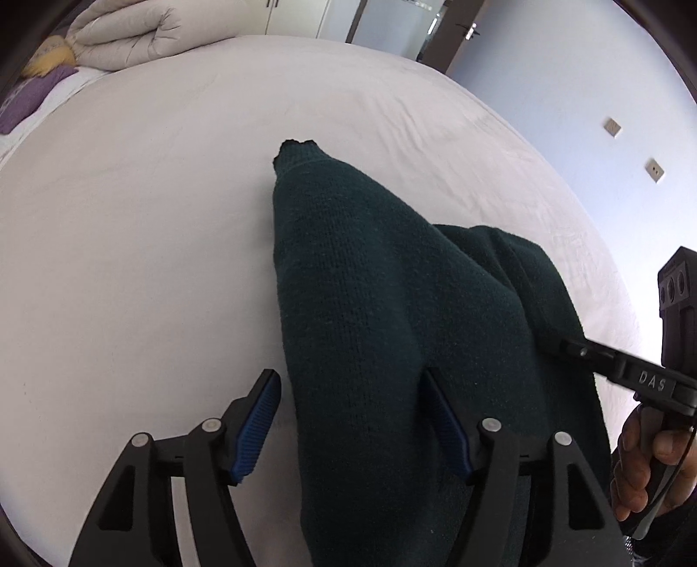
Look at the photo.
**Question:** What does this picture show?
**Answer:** A dark green knitted garment is being held up by grippers above a bed with a pale sheet.

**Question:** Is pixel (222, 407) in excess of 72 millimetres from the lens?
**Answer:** yes

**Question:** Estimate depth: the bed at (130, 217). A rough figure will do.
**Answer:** 154 millimetres

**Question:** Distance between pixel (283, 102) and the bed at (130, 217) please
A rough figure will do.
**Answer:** 277 millimetres

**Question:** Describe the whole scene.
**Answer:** A gripper with black fingers and blue pads is in the foreground, by a dark green piece of knitwear, while a hand on the right holds another black gripper that grips the fabric. Behind them is a large bed with a pale sheet, with a rolled-up quilt and some purple and yellow fabric at the far left. A pale wall with two small square plates is on the right.

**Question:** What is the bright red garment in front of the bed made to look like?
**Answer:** The garment is dark green rather than bright red, and it looks like soft knitwear.

